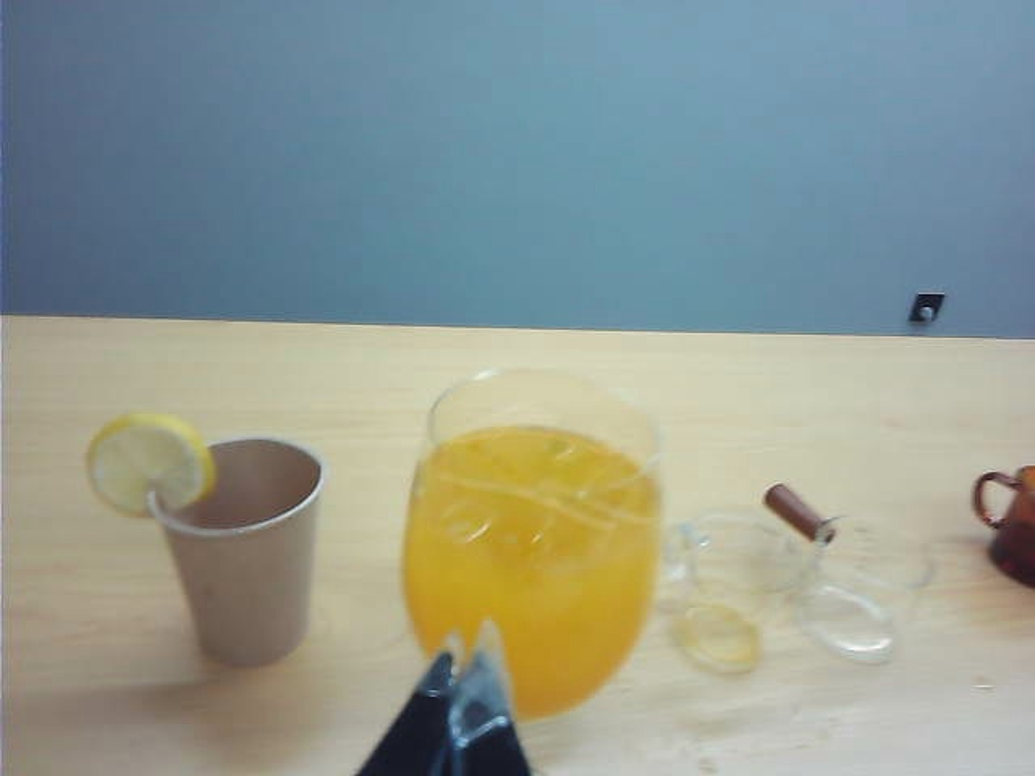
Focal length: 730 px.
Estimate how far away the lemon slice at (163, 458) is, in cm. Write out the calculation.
Physical span ≈ 5.3 cm
Opposite edges: (88, 476), (210, 448)
Span in the image = sqrt((210 - 88)^2 + (476 - 448)^2) = 125 px
Distance = focal length * physical span / span in the image = 730 * 5.3 / 125 = 31.0 cm
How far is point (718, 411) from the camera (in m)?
0.643
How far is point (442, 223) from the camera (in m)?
1.829
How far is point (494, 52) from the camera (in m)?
1.650
